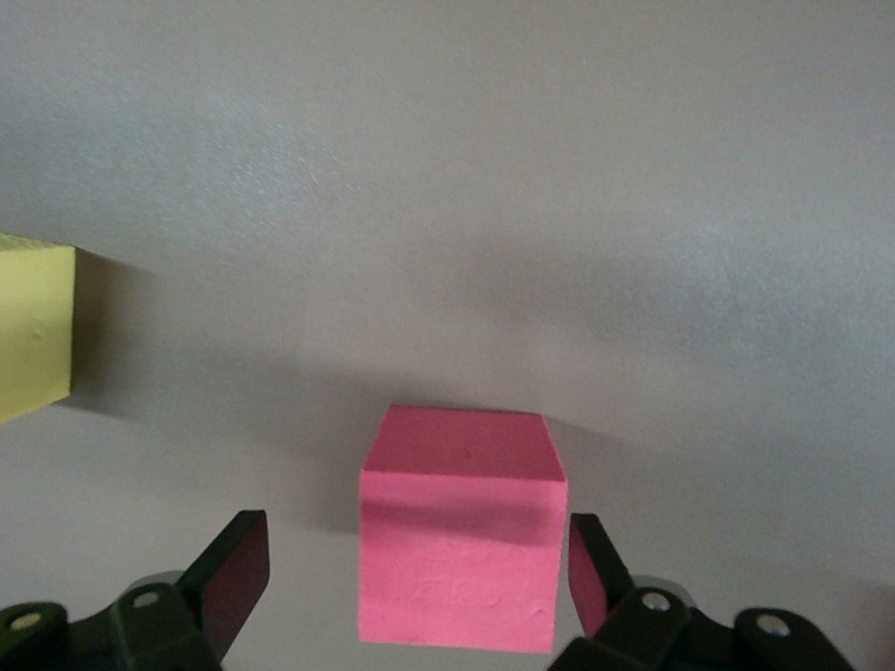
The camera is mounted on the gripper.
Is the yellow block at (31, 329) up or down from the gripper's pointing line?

up

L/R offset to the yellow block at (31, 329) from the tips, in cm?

14 to the left

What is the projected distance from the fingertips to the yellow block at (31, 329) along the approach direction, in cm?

4

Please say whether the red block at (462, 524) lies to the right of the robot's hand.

Yes

